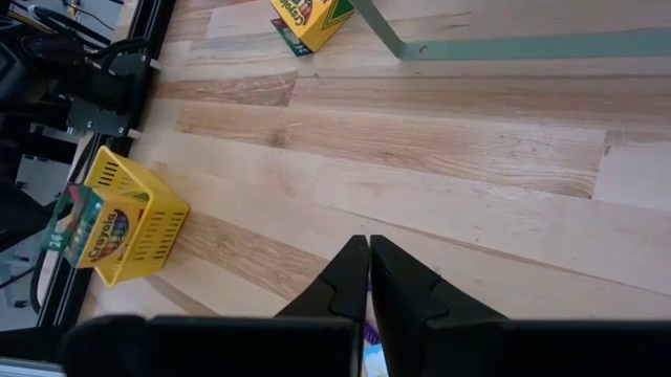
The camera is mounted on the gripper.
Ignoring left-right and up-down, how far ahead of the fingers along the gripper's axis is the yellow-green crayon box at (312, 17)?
25.8 cm
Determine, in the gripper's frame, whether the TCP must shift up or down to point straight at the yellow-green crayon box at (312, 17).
up
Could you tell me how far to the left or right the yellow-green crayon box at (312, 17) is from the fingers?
3.3 cm to the left
